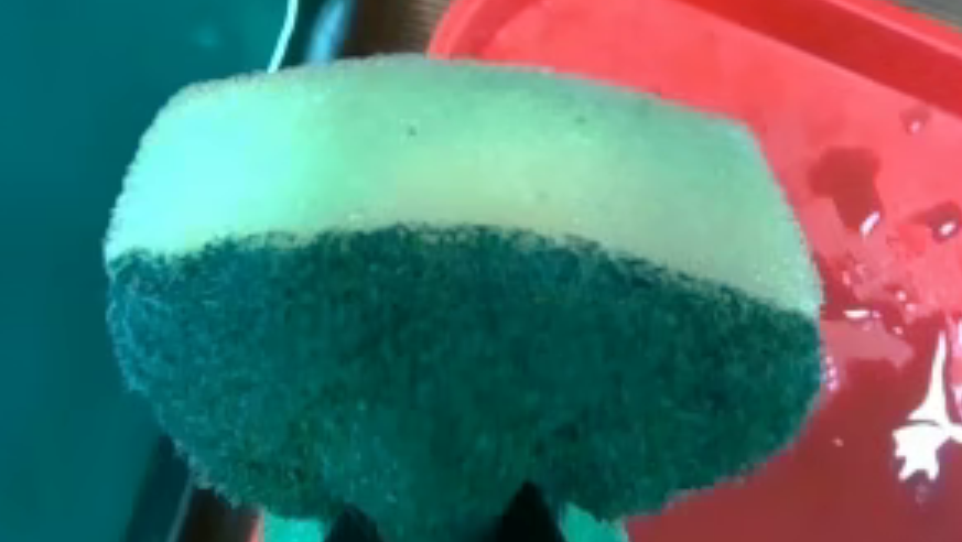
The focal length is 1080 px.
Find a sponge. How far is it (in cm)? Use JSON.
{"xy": [467, 292], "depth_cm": 7.9}
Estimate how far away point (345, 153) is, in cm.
7.9
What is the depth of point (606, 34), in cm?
24.5
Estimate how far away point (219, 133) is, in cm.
8.2
